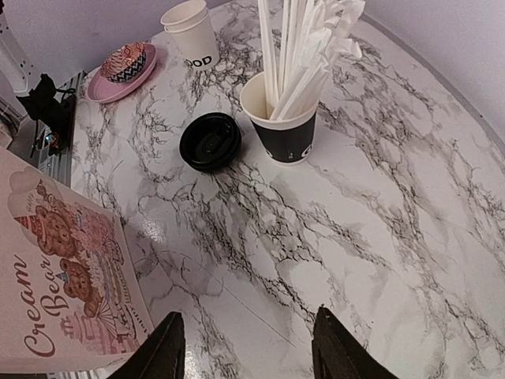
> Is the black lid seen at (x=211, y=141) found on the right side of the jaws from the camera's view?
no
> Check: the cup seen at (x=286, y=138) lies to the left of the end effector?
no
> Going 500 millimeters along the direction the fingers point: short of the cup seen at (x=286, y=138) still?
no
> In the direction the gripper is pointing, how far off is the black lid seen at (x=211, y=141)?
Roughly 323 millimeters ahead of the tips.
